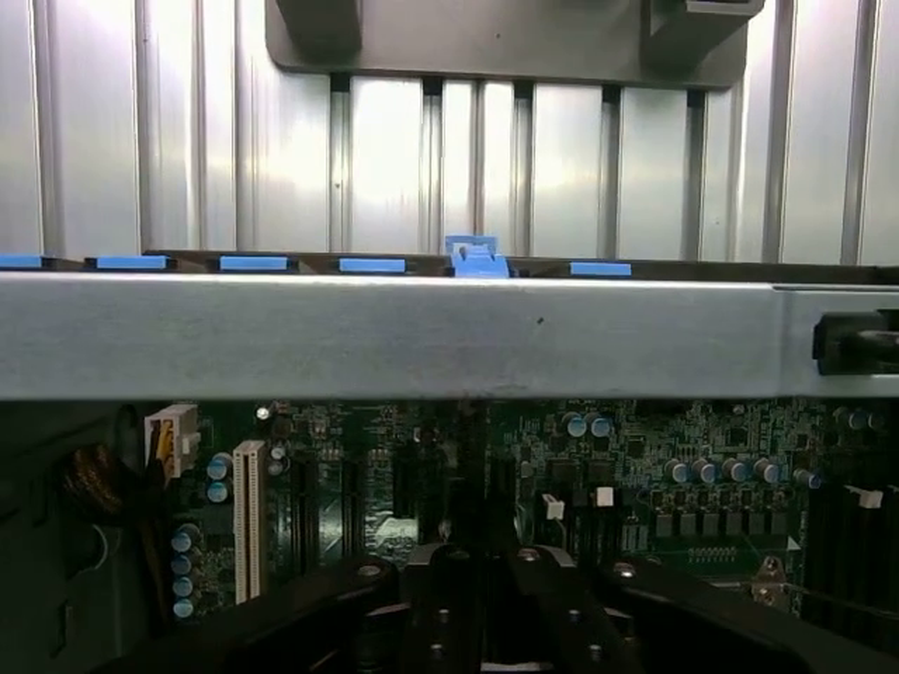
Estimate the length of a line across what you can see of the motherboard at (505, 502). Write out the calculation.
Real size ≈ 27.4 cm
Endpoints: (172, 512), (808, 494)
Size in the image = √((808 − 172)² + (512 − 494)²) = 636 px
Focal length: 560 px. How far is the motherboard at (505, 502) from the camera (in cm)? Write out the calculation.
Depth = focal length × real size ÷ size in the image = 560 × 27.4 ÷ 636 = 24.1 cm
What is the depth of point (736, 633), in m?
0.08
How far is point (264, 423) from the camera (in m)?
0.22
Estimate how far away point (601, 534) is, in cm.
23.5
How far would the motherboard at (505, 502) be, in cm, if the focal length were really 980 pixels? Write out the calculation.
Depth = focal length × real size ÷ size in the image = 980 × 27.4 ÷ 636 = 42.2 cm
